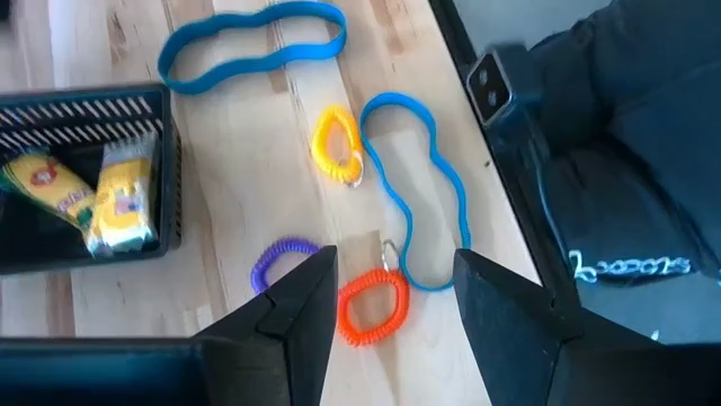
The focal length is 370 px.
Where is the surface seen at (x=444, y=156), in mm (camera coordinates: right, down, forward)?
(63, -39, 283)

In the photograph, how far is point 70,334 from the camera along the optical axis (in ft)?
0.782

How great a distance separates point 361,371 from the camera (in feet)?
0.789

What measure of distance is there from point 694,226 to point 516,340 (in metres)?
0.533

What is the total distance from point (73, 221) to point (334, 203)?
0.560ft

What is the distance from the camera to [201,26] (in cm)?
29.3

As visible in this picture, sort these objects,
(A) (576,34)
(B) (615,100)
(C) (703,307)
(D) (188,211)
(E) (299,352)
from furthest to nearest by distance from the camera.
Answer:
(C) (703,307)
(A) (576,34)
(B) (615,100)
(D) (188,211)
(E) (299,352)

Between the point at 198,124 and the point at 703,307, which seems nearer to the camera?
the point at 198,124

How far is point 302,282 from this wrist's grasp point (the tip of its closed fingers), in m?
0.037

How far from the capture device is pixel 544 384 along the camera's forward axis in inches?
2.47

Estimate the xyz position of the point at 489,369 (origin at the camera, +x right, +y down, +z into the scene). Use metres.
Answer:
(0.029, 0.038, 0.084)

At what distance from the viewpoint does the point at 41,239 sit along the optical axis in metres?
0.250

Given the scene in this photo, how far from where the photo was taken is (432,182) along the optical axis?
0.277m

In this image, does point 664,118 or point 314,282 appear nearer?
point 314,282

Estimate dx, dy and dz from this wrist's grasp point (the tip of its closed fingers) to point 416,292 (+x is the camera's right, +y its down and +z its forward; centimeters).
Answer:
(2.7, 4.1, 14.5)

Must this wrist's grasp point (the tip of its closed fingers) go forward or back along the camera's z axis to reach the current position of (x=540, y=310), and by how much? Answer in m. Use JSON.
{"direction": "back", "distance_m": 0.042}

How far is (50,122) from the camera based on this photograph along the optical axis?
242 millimetres

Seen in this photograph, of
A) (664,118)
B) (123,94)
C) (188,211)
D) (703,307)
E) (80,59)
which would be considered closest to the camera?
(123,94)

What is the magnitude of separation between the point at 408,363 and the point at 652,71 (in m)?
0.464

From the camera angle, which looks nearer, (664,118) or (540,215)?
(540,215)

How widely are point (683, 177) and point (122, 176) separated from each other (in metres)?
0.569

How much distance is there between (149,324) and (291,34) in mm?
247

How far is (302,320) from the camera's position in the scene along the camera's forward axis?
0.222 feet

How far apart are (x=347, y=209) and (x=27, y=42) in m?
0.294

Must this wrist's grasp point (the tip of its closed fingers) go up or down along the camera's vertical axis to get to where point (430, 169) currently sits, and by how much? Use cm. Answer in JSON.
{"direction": "up", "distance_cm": 4.7}

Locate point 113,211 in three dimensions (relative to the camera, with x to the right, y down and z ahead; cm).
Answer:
(-14.3, 0.3, 20.7)

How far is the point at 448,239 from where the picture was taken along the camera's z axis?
266mm
